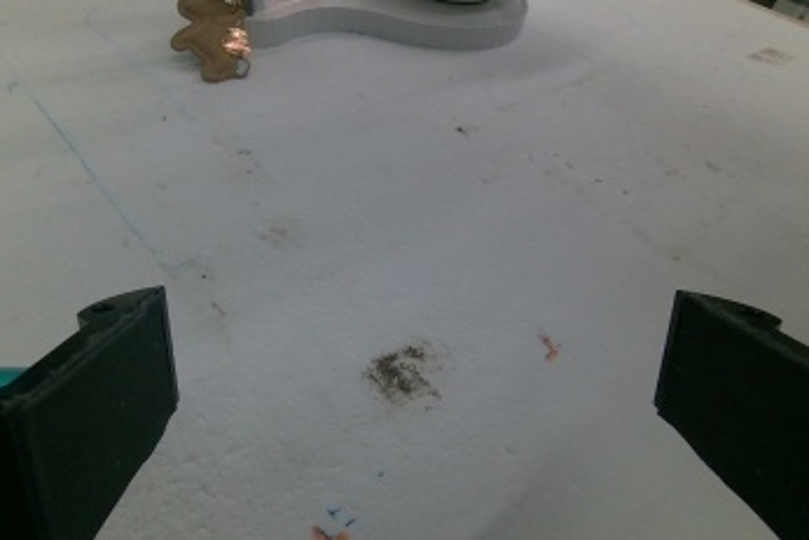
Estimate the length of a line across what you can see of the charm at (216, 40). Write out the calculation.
Actual span ≈ 3.9 cm
Edges: (171, 40), (246, 40)
Span in pixels = 246 - 171 = 75 px
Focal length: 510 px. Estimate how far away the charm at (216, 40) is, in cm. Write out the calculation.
Depth = focal length × actual span / span in pixels = 510 × 3.9 / 75 = 26.5 cm
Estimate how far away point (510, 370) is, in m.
0.168
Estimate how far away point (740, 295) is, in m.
0.211
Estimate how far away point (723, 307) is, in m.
0.086
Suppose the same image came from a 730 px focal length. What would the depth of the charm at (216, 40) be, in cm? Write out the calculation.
Depth = focal length × actual span / span in pixels = 730 × 3.9 / 75 = 38.0 cm
